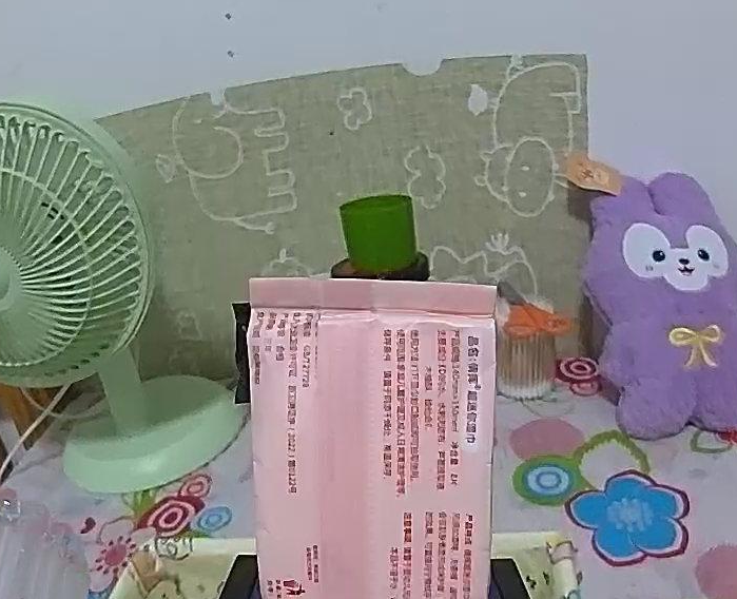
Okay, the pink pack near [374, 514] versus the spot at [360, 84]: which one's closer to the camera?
the pink pack near [374, 514]
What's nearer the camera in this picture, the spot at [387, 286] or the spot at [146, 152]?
the spot at [387, 286]
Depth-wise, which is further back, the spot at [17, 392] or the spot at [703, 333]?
the spot at [17, 392]
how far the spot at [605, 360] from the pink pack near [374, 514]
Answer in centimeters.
44.2 centimetres
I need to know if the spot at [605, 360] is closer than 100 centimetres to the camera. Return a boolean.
true
